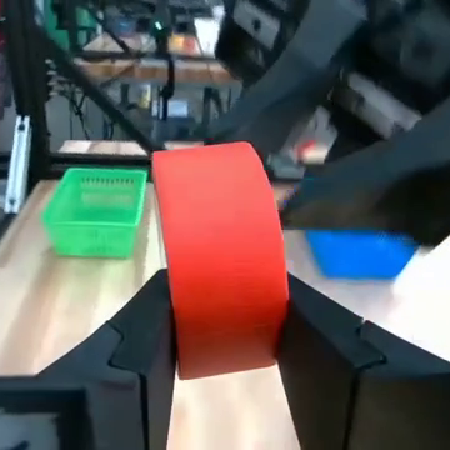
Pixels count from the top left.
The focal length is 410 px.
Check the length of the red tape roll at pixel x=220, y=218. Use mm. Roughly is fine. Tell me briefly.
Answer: Maybe 54 mm.
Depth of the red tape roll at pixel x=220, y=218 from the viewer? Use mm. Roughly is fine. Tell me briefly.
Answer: Roughly 87 mm from the viewpoint.
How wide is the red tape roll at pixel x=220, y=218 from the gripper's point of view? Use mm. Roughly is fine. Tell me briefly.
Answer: About 24 mm, judging by the image.
